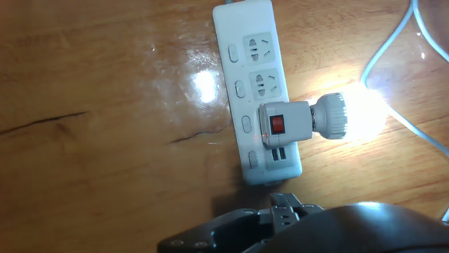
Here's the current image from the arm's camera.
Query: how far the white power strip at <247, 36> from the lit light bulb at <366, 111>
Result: ~18.0 cm.
